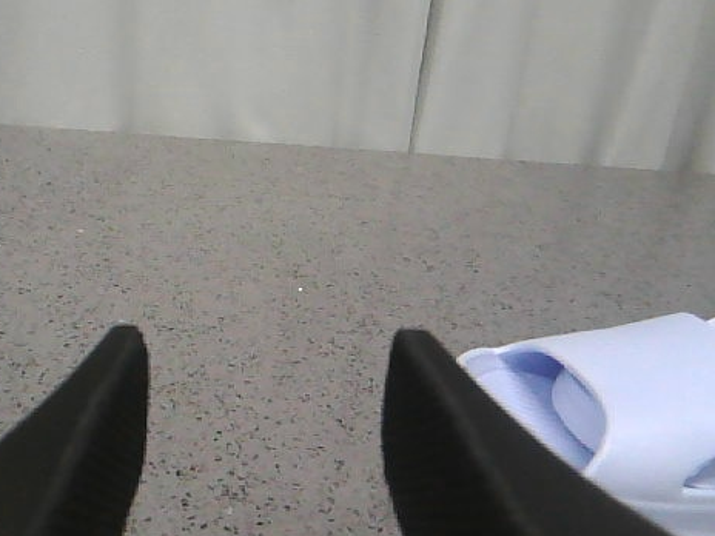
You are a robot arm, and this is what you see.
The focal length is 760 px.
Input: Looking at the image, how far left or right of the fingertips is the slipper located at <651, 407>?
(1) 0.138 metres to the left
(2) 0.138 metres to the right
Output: 2
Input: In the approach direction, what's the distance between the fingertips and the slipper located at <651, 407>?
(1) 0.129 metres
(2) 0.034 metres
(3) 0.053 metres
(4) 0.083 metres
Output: 1
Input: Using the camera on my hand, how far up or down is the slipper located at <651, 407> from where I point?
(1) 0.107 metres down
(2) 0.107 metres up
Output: 1
